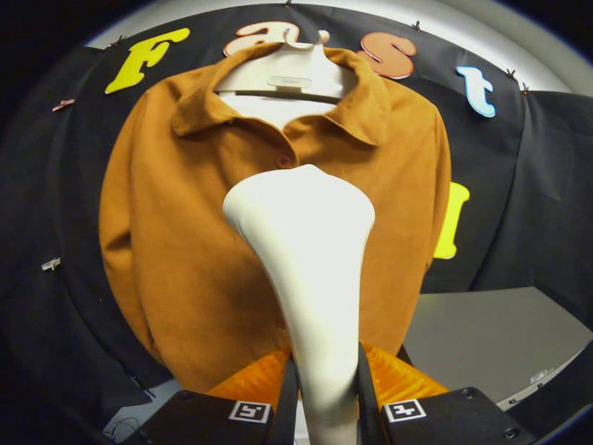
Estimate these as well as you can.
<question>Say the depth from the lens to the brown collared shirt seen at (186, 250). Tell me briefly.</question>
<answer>Around 22.6 cm.</answer>
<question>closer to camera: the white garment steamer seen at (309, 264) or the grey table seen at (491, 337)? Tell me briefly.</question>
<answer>It looks like the white garment steamer is nearer.</answer>
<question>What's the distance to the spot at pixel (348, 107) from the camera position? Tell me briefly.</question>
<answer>The spot at pixel (348, 107) sits about 20.1 cm away.</answer>
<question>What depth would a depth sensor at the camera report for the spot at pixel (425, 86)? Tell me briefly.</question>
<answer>58.5 cm, roughly.</answer>
